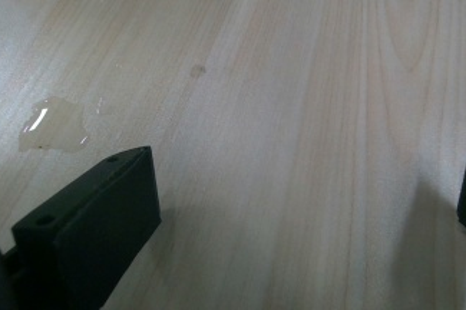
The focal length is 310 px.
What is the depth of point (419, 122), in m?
0.111
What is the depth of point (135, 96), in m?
0.116
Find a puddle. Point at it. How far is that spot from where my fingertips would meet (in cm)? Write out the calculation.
Where the fingertips would meet: at (303, 158), depth ≈ 11.4 cm
Puddle: at (53, 131), depth ≈ 10.9 cm
Forward = object depth - fingertip depth = 10.9 - 11.4 = -0.5 cm
Right of the fingertips ≈ -8.8 cm
Down from the fingertips ≈ -1.0 cm
Total distance = sqrt(forward^2 + right^2 + down^2) = sqrt((-0.5)^2 + (-8.8)^2 + (-1.0)^2) = 8.9 cm
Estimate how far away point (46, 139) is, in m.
0.108
